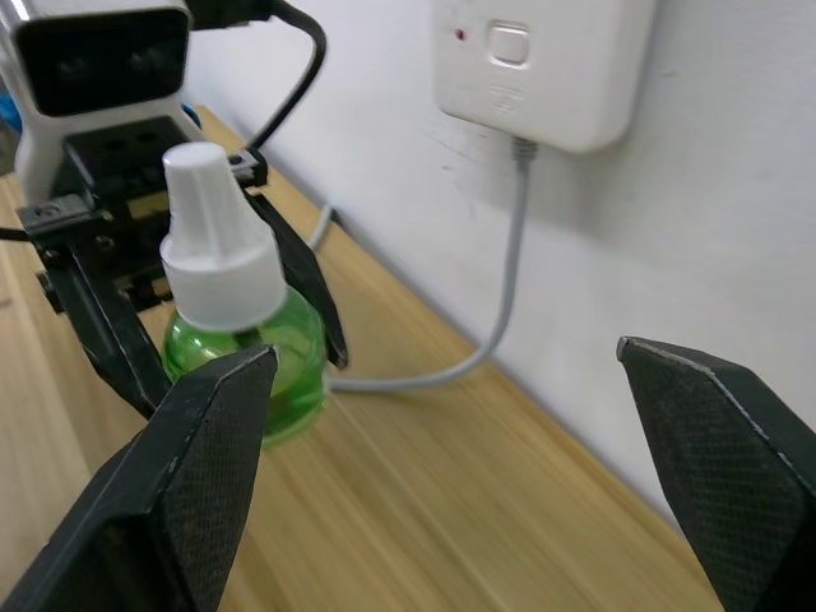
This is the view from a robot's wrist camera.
[request] For my lab report, what is the width of the tall white ribbed cap at pixel [219, 249] in inches?
[reply] I'd estimate 1.0 in.
[request] How long is the tall white ribbed cap at pixel [219, 249], measured along its longest visible side in inches?
[reply] close to 1.8 in
[request] how far the tall white ribbed cap at pixel [219, 249] from the bottle at pixel [236, 305]
Give it in inches.
[reply] Looks like 0.6 in.
